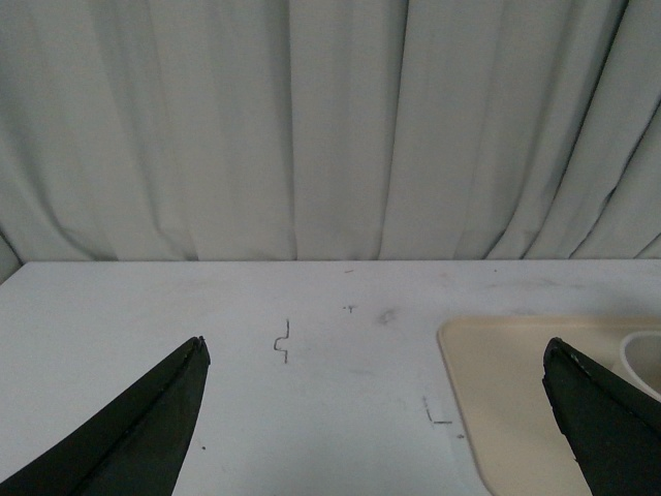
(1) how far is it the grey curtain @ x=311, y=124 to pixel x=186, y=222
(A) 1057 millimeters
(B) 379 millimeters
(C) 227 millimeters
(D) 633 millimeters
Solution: (C)
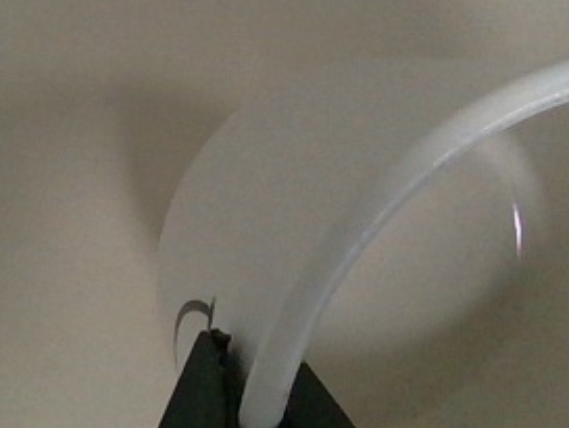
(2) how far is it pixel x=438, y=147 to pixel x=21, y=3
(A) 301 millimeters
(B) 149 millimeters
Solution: (B)
